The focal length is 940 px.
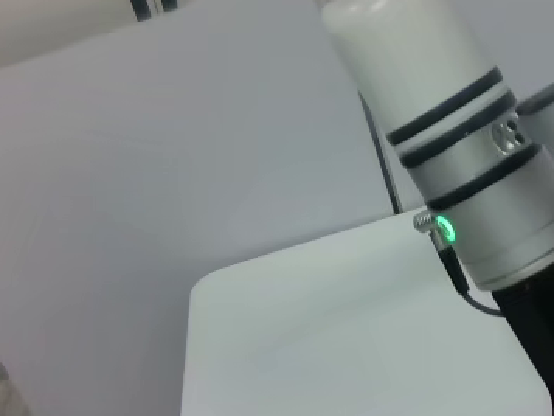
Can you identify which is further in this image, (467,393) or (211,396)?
(211,396)

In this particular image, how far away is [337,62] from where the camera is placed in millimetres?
746

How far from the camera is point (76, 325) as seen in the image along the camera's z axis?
0.872m

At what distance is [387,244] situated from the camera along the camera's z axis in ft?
2.497

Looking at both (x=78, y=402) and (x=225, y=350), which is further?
(x=78, y=402)

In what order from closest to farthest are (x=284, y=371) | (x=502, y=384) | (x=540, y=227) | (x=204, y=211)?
(x=540, y=227) → (x=502, y=384) → (x=284, y=371) → (x=204, y=211)

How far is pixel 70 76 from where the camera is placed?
0.753m

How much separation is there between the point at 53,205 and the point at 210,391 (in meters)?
0.238

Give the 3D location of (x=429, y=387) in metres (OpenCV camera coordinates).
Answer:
(0.097, 0.115, 0.590)

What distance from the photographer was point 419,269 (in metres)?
0.713

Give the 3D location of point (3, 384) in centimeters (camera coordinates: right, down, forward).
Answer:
(-63.7, 41.6, 227.4)

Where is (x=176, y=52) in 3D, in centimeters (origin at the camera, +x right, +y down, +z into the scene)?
(-7.6, -11.9, 74.2)

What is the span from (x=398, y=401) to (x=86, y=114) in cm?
34.9

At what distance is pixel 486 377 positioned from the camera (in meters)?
0.579

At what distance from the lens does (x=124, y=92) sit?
0.759m

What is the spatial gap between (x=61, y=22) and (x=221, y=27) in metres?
0.341

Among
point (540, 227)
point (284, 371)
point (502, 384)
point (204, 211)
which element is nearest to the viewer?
point (540, 227)

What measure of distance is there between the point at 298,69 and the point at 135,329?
0.962ft

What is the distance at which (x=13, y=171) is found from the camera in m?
0.794

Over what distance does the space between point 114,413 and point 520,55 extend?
0.509m

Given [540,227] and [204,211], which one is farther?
[204,211]

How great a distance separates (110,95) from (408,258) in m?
0.266

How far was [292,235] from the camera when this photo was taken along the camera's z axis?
823mm
